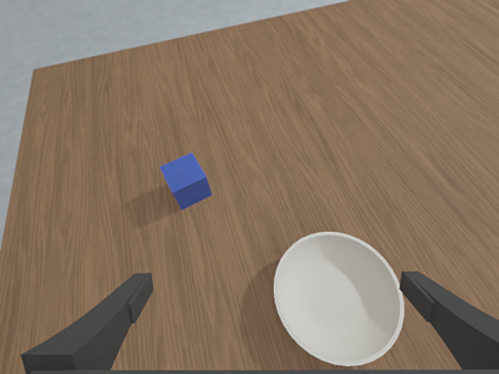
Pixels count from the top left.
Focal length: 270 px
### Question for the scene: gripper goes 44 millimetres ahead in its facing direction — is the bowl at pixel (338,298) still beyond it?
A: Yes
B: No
A

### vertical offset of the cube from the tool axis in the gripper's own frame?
up 7 millimetres

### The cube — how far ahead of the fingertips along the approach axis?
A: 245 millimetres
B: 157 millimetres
B

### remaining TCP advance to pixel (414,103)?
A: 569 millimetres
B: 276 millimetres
B

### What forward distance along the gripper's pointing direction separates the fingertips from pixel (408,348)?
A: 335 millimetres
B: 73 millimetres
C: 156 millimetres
B

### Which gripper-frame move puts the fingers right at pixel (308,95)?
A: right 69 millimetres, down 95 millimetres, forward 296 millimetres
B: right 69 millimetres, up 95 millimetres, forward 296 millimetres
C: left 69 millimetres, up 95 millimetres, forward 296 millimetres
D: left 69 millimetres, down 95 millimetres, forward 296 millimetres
B

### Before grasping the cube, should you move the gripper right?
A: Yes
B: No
B

